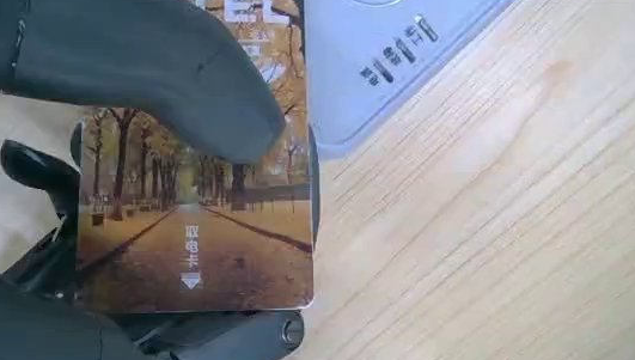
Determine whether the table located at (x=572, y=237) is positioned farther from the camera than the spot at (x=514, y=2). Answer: yes
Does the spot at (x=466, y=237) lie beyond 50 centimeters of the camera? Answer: no
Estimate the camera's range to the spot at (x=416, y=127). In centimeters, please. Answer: Roughly 19.1 centimeters from the viewpoint.
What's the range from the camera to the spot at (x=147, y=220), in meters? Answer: It's 0.117 meters away.
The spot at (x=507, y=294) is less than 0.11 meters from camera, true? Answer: no
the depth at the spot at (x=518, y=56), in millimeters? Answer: Looks like 185 millimeters.
